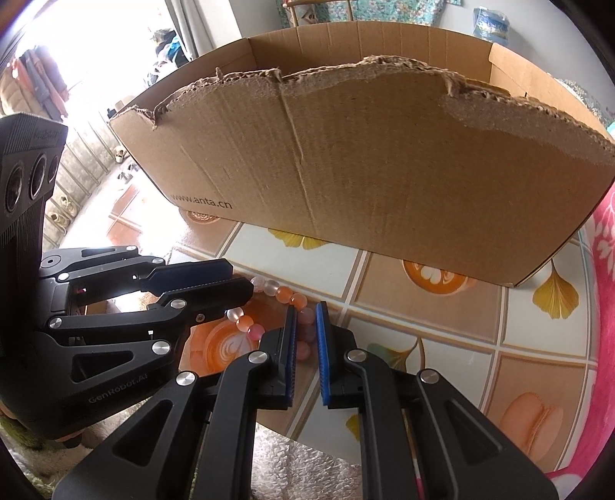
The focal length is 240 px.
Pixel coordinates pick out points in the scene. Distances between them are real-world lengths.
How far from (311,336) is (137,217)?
0.685 feet

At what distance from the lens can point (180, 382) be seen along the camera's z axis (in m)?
0.064

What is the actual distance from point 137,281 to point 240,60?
11.61 inches

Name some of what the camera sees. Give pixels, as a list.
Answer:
- bracelet [285, 294]

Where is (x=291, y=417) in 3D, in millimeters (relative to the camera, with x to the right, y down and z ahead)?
(-7, 86, 103)

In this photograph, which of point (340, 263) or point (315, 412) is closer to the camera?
point (315, 412)

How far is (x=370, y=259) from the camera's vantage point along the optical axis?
13.3 cm

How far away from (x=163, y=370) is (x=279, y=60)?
0.355 metres

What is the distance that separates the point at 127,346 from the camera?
0.070m

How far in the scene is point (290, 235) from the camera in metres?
0.151

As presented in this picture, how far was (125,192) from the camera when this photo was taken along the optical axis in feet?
0.769

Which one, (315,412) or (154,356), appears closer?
(154,356)

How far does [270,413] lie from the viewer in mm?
106

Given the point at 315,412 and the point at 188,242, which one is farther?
the point at 188,242

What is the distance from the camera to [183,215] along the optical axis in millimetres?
180

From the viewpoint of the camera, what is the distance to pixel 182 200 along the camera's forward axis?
17.1cm

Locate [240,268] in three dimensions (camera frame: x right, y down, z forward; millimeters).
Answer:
(-41, 9, 146)

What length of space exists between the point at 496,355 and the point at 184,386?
14.5cm
